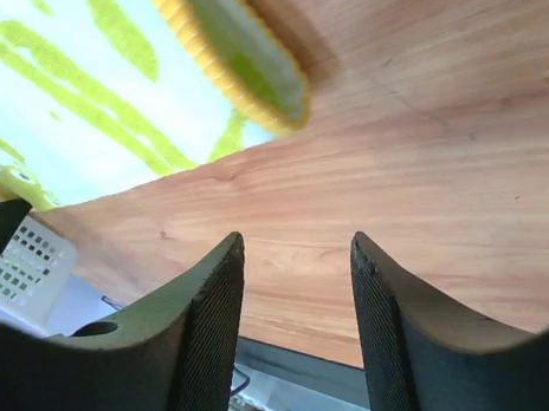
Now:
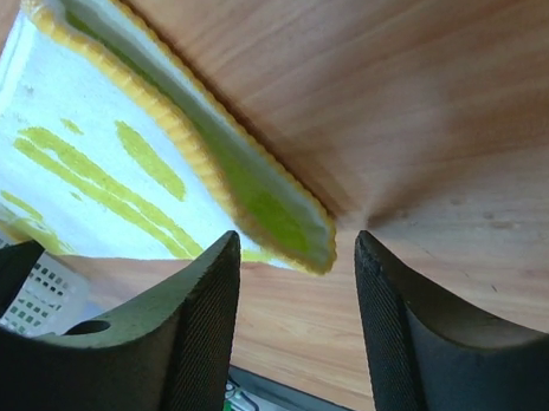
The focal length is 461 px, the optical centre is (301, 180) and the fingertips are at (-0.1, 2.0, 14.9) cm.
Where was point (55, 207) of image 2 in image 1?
[34, 139]
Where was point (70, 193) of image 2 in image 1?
[48, 112]
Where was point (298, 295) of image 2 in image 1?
[280, 207]
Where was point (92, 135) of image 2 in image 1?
[63, 12]
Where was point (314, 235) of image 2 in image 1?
[284, 93]
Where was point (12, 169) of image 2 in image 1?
out of view
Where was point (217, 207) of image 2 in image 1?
[194, 79]
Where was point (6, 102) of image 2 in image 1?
out of view
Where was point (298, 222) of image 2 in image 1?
[273, 86]
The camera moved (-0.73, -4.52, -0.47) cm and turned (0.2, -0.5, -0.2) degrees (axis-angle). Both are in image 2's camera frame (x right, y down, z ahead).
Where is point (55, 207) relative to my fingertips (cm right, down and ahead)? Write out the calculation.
Same point in image 1: (34, 139)
Lens distortion: small
With the camera's turn undone = (34, 139) rotated by (-0.2, 0.5, 0.2) degrees = (40, 140)
Parallax in y = 140 - 207 = -67 px
Pixels from centre = 140 - 180 = -40 px
Depth = (focal length * move down - pixels from centre * move ahead) / parallax = (461 * (-4.52) - (-40) * (-0.47)) / (-67) = (-2083.72 - 18.8) / (-67) = -2102.52 / (-67) = 31.4 cm
Right of the camera: about -17.0 cm
Down from the camera: about 1.8 cm
From the fingertips = (right, down, depth) - fingertips = (-17.0, 1.8, 31.4) - (-0.1, 2.0, 14.9) = (-16.9, -0.2, 16.5) cm
Would closing now pinch that exact spot? no
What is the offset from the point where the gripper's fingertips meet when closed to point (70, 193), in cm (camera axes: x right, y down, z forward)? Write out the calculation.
Same point in image 1: (48, 112)
Lens distortion: small
With the camera's turn undone = (48, 112) rotated by (-0.2, 0.5, 0.2) degrees = (54, 113)
Parallax in y = 113 - 193 = -80 px
Pixels from centre = 113 - 180 = -67 px
Depth = (focal length * move down - pixels from centre * move ahead) / parallax = (461 * (-4.52) - (-67) * (-0.47)) / (-80) = (-2083.72 - 31.49) / (-80) = -2115.21 / (-80) = 26.4 cm
Right of the camera: about -13.4 cm
Down from the camera: about 0.7 cm
From the fingertips = (right, down, depth) - fingertips = (-13.4, 0.7, 26.4) - (-0.1, 2.0, 14.9) = (-13.3, -1.3, 11.5) cm
Would closing now pinch that exact spot? no
